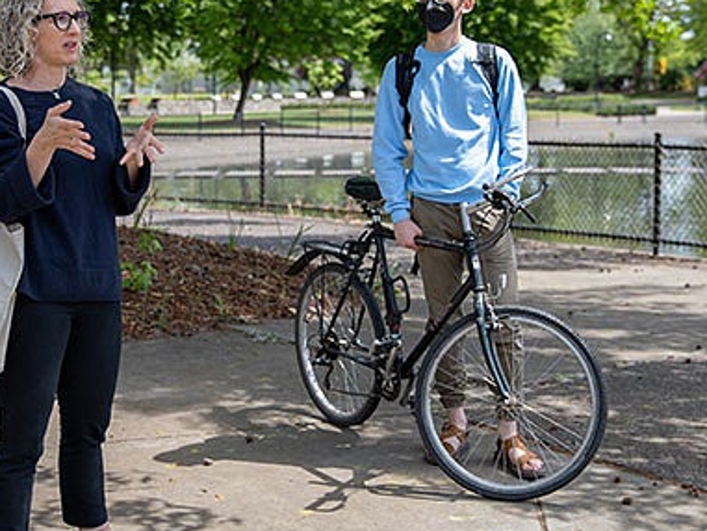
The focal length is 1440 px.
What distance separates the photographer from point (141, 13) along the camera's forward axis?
4134 cm

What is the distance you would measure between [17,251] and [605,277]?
29.9 feet

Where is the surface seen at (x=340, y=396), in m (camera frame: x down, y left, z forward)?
(0.62, 0.06, 6.80)

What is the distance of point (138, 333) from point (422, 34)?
39.3 meters

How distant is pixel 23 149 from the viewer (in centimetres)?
404

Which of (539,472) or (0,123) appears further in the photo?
(539,472)

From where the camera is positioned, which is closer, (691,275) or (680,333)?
(680,333)

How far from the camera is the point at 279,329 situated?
30.3ft

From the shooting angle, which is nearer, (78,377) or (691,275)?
(78,377)

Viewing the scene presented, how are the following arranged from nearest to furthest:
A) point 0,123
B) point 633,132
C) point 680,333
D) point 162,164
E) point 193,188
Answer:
point 0,123 → point 680,333 → point 193,188 → point 162,164 → point 633,132

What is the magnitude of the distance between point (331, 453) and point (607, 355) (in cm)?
295

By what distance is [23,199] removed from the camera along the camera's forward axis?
13.0ft

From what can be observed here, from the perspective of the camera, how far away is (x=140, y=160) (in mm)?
4205

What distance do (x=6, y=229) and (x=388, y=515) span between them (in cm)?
205

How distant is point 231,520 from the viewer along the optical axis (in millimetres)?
5304

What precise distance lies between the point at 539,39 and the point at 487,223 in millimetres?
47641

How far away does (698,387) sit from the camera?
25.7 feet

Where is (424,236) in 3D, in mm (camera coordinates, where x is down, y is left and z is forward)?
(-118, -288, 5911)

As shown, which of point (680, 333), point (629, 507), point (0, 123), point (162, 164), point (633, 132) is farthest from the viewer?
point (633, 132)

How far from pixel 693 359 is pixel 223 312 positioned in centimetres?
299

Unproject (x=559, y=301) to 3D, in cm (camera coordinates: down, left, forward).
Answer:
(28, -157, 1105)

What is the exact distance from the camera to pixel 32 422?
4.16m

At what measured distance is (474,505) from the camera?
5558mm
